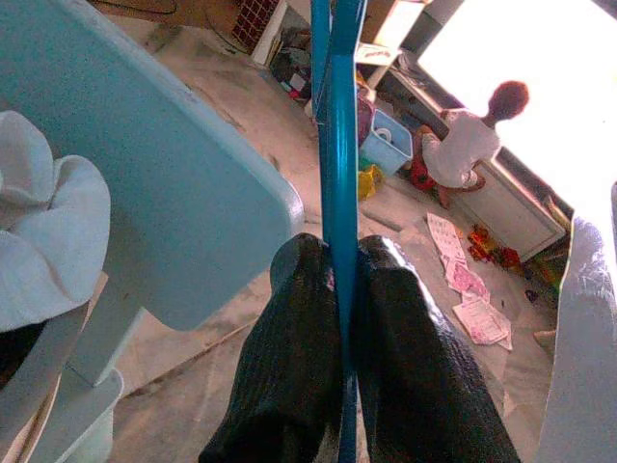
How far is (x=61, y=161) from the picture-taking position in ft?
0.716

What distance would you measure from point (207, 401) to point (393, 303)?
894 millimetres

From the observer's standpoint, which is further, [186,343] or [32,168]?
[186,343]

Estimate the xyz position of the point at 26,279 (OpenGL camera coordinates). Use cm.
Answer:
(-13.5, -2.4, -18.3)

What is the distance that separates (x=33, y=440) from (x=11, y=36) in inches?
11.30

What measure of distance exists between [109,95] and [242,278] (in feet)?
0.555

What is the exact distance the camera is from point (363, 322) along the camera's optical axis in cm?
7.3

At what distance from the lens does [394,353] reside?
2.40 inches

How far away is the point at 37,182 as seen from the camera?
8.17 inches

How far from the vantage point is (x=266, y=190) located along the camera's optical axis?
27.7 centimetres

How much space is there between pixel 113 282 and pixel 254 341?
13.50 inches

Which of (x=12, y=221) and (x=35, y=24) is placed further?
(x=35, y=24)

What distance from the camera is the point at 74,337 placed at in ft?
0.653

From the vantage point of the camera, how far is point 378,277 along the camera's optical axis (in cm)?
7.3

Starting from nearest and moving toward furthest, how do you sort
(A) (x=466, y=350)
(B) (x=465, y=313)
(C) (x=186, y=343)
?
(A) (x=466, y=350), (C) (x=186, y=343), (B) (x=465, y=313)

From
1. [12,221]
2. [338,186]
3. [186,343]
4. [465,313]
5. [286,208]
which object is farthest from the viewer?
[465,313]

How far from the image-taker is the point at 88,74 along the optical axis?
286 millimetres

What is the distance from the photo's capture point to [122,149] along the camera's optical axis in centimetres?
29.8

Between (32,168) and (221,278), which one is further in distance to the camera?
(221,278)

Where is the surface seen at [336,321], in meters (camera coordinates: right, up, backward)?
(0.005, -0.016, -0.068)

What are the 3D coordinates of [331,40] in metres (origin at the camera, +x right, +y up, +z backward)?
(0.005, 0.042, -0.086)

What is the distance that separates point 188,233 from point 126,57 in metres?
0.136

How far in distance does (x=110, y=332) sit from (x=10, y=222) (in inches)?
9.72
